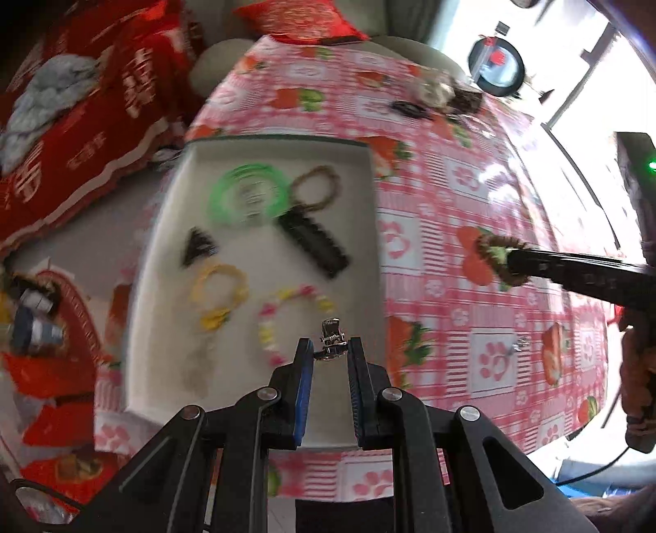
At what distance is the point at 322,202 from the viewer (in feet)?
0.806

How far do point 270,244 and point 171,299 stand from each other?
108 millimetres

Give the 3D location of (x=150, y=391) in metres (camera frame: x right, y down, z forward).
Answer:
(-0.164, 0.101, 0.171)

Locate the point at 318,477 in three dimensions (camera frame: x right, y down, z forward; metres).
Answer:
(-0.010, 0.168, 0.168)

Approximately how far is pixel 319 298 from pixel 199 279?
10.9cm

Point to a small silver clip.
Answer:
(331,339)

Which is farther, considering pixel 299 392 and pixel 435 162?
pixel 435 162

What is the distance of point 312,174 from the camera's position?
0.843 feet

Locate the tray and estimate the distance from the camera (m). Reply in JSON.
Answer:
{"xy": [155, 254], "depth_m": 0.198}

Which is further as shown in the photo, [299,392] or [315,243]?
[315,243]

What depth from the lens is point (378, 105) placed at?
334 mm

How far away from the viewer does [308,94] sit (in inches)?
12.84

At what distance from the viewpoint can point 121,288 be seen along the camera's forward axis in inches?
7.32

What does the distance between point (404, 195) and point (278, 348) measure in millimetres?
211

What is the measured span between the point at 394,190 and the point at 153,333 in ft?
0.965

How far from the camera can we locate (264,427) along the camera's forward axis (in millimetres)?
65

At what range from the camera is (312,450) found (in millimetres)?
153

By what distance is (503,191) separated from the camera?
307mm

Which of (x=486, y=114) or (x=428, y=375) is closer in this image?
(x=428, y=375)
